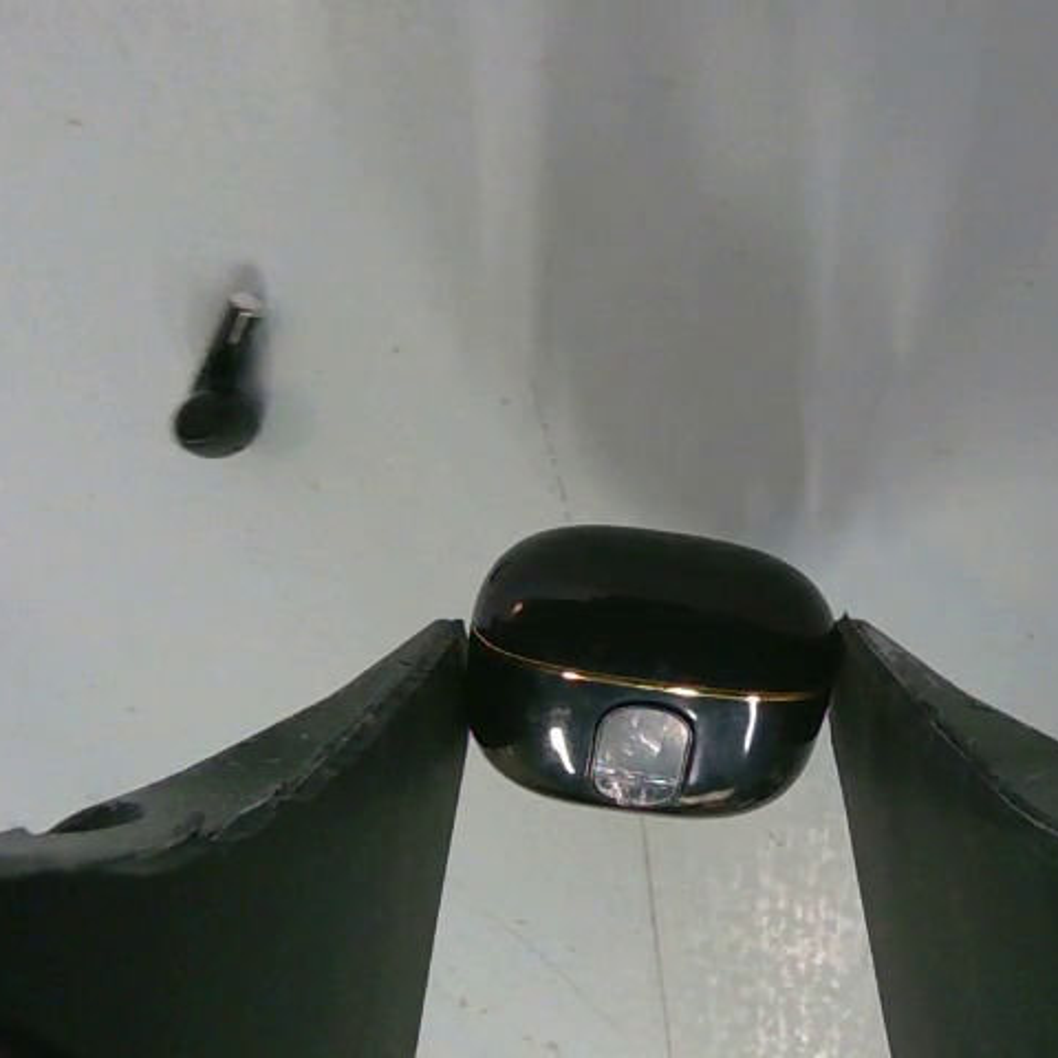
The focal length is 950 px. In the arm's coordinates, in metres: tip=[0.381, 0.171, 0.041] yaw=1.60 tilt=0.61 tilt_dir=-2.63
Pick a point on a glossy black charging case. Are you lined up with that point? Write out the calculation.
Glossy black charging case: at (655, 644)
Where the gripper would land if lowered vertically: (650, 641)
Gap right in the image ~ 0.006 m
Gap up in the image ~ 0.009 m
Image right, in the arm's axes = (cos(yaw), sin(yaw)) = (cos(1.60), sin(1.60)) = (-0.029, 1.000)
Image up, in the arm's axes = (-sin(yaw), cos(yaw)) = (-1.000, -0.029)
Move = gap right * image right + gap up * image up = 0.006 * (-0.029, 1.000) + 0.009 * (-1.000, -0.029) = (-0.009, 0.006) m
Goal = tip + move = (0.381, 0.171) + (-0.009, 0.006) = (0.372, 0.177) m
Distance to move = sqrt((-0.009)**2 + 0.006**2) = 0.011 m
Lined up (within 0.02 m)? 0.011 < 0.02, so yes
